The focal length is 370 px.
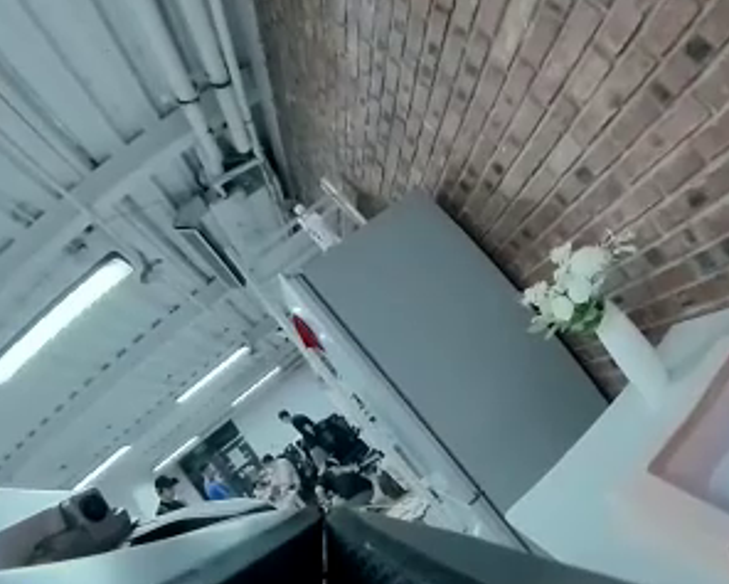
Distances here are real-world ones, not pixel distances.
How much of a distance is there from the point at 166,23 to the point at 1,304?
209.7 centimetres

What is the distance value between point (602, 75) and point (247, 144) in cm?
176.5

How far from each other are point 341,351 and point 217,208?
5.674ft

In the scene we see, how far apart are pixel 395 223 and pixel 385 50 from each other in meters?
0.51

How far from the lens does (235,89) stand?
158.5cm

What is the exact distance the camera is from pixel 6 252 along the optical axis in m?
1.66

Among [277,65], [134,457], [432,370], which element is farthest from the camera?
[134,457]

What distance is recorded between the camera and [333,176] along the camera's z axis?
1.95 metres

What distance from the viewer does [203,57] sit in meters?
1.37

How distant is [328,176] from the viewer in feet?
6.56

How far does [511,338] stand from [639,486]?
2.208 feet

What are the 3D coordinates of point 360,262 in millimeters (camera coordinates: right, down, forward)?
(-10, -88, 1109)

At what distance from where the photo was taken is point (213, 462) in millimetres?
3595

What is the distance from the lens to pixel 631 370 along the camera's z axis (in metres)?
0.62

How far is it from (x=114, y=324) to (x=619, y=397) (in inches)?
141.53

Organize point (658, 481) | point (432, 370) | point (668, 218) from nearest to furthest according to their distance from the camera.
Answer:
point (658, 481) → point (668, 218) → point (432, 370)

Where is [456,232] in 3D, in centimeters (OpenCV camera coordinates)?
(29.2, -18.9, 117.6)

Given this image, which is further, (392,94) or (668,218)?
(392,94)

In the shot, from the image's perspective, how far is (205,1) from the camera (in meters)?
1.16

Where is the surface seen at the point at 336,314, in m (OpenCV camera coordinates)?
(-0.080, 0.062, 1.056)

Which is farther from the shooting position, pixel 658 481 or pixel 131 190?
pixel 131 190

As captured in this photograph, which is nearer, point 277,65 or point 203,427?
point 277,65

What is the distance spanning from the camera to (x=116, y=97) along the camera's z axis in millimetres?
1605
